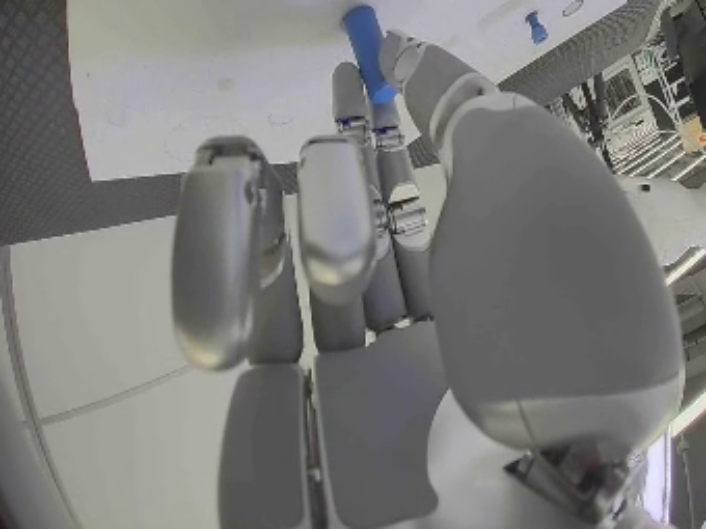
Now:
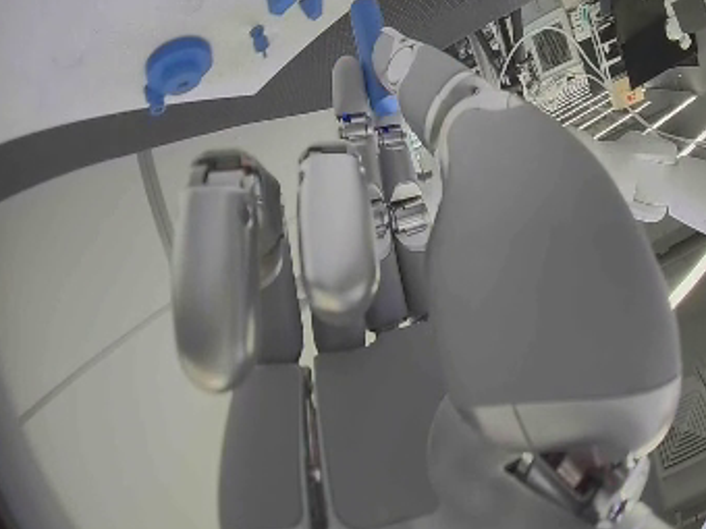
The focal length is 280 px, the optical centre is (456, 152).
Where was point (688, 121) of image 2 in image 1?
out of view
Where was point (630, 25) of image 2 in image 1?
[697, 63]
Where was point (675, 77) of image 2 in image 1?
out of view
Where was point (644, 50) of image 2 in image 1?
out of view
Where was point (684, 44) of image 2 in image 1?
out of view
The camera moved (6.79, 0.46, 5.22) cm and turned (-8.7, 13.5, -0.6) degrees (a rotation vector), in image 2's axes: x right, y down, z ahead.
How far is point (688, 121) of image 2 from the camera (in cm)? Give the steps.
In image 1: out of view, so can't triangulate
Depth ≈ 252.6 cm
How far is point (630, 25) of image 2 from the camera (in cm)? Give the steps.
In image 1: (697, 63)
Lens distortion: too large to triangulate
Depth ≈ 217.4 cm
